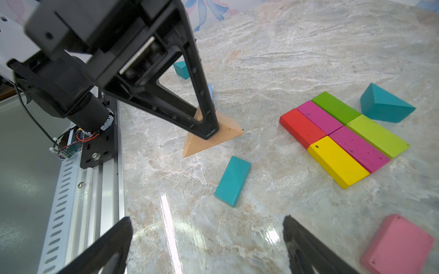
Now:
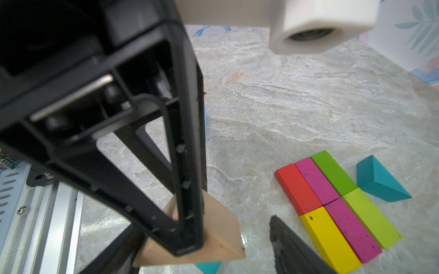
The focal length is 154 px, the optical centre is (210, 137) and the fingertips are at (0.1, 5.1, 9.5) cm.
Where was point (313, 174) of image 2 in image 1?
[315, 112]
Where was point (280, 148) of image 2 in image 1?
[283, 101]
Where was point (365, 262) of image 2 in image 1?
[374, 171]
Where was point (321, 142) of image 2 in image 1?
[322, 88]
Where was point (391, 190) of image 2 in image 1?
[394, 107]
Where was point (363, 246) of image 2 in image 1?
[370, 158]
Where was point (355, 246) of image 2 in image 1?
[362, 160]
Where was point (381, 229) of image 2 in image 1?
[387, 143]
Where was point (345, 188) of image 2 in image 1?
[348, 117]
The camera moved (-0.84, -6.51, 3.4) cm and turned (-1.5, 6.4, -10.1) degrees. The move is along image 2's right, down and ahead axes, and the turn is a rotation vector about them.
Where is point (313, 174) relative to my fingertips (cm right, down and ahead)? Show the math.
In image 1: (315, 112)
Lens distortion: small, but non-square pixels can throw off triangulation
Depth by eye ~ 22.2 cm
Right of the camera ~ 15.0 cm
Down from the camera ~ 5.0 cm
From the fingertips = (right, down, depth) - fingertips = (15.0, 5.0, 22.2) - (0.1, 5.1, 9.5) = (14.9, -0.1, 12.7) cm
Is that point where the fingertips would close? no
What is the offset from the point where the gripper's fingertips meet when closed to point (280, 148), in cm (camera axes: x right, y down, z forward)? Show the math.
In image 1: (283, 101)
Lens distortion: small, but non-square pixels can throw off triangulation
Depth by eye ~ 26.1 cm
Right of the camera ~ 12.1 cm
Down from the camera ~ 1.9 cm
From the fingertips = (right, down, depth) - fingertips = (12.1, 1.9, 26.1) - (0.1, 5.1, 9.5) = (12.0, -3.2, 16.6) cm
Is that point where the fingertips would close? no
